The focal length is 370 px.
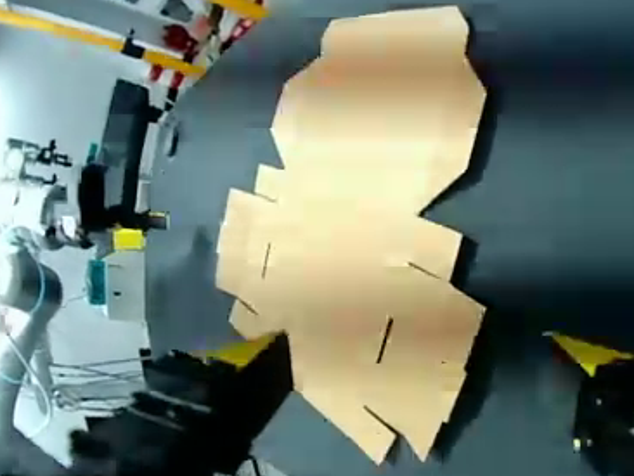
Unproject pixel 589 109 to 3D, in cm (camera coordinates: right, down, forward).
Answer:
(17.3, -8.2, 17.5)

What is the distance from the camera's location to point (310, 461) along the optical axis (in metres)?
0.37

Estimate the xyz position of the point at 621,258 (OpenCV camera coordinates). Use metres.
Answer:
(0.176, 0.018, 0.159)

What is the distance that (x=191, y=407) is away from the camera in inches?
3.00

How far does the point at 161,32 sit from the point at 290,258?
12.291 feet

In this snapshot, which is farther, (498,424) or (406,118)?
(406,118)

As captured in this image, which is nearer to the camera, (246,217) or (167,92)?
(246,217)

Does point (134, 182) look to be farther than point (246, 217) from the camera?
Yes

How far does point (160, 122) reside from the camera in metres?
1.55

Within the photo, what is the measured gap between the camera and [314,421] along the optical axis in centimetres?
36.2

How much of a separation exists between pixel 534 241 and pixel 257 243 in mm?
327

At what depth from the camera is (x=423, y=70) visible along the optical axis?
0.914 feet

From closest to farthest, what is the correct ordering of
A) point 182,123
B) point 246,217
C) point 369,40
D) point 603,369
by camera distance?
point 603,369 < point 369,40 < point 246,217 < point 182,123

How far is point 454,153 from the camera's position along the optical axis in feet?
0.82

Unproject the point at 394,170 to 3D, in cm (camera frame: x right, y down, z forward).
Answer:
(6.4, -5.7, 29.7)

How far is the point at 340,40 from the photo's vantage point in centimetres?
36.7

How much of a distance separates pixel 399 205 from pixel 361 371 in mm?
152

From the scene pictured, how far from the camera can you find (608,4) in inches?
6.08

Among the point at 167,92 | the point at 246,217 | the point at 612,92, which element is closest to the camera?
the point at 612,92

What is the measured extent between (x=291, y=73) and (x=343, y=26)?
0.326 ft

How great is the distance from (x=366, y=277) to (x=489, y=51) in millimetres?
216

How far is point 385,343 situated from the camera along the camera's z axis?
0.29 m

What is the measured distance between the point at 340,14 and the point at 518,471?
1.631 ft
